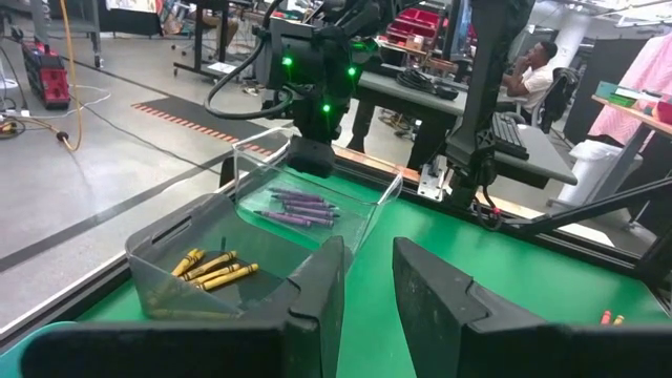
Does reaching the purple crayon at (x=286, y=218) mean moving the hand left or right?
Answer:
left
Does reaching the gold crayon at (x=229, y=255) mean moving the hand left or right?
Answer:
left
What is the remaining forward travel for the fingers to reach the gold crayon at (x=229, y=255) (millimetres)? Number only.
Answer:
275
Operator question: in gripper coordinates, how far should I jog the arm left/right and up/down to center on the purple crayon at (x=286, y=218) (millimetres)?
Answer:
left: 94, then down: 165
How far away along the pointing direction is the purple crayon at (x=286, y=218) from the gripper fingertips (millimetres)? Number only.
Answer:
389
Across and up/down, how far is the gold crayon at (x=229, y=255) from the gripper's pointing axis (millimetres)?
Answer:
left: 148, then down: 164
